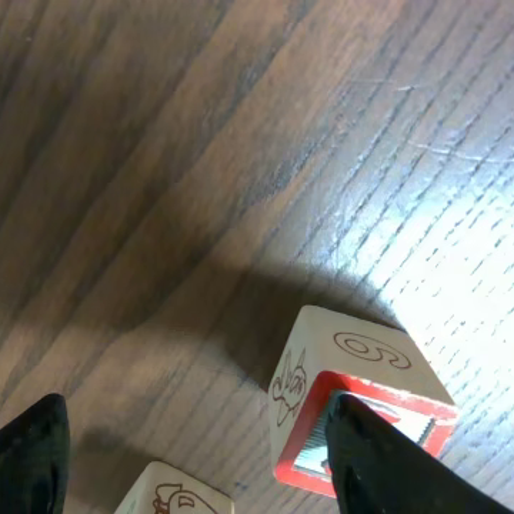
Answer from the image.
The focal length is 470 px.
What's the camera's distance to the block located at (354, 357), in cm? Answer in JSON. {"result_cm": 10}
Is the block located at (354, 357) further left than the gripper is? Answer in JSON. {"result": false}
